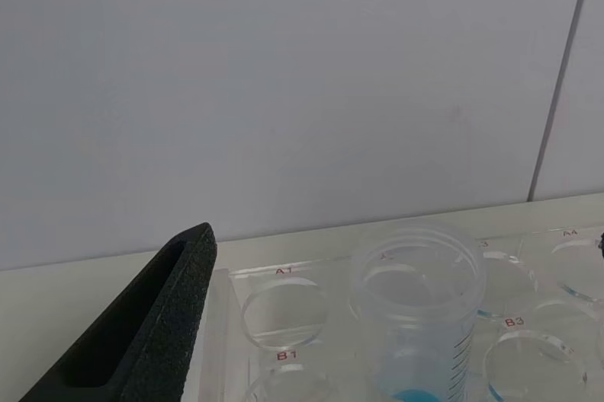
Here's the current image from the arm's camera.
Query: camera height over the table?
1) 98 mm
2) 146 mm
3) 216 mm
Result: 3
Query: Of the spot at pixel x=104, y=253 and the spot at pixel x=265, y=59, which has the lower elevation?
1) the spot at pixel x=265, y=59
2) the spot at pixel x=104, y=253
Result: 2
